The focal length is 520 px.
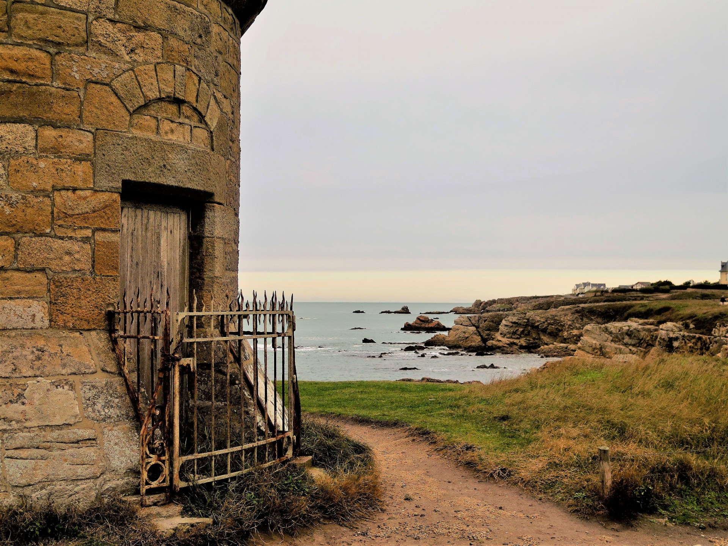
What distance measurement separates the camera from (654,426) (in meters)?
7.55

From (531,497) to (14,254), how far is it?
596 cm

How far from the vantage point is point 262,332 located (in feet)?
18.6

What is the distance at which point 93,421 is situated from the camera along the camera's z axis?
15.1 ft

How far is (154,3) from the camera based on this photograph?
5.24m

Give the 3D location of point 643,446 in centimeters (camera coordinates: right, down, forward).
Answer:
(376, 233, 701)

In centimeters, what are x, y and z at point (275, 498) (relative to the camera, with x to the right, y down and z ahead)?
(-83, 211, 489)

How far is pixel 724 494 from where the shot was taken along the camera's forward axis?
5.86 m

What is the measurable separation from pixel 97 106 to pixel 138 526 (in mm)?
3722

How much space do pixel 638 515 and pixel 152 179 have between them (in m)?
6.15

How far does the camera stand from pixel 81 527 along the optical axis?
4.21 meters

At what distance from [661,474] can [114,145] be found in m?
6.90

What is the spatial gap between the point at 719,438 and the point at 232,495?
21.4 ft

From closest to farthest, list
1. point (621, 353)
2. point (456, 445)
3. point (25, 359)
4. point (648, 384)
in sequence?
1. point (25, 359)
2. point (456, 445)
3. point (648, 384)
4. point (621, 353)

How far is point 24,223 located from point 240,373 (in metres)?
2.39

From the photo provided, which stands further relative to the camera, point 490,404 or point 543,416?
point 490,404

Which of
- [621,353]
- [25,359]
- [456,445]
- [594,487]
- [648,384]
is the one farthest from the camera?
[621,353]

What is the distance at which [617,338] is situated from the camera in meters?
26.5

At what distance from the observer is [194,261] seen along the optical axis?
5973mm

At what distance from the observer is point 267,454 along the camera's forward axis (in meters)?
5.54

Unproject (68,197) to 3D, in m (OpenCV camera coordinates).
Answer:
(-2.68, -0.68, 4.74)

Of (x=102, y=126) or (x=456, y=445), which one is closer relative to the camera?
(x=102, y=126)

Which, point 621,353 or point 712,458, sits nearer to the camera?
point 712,458
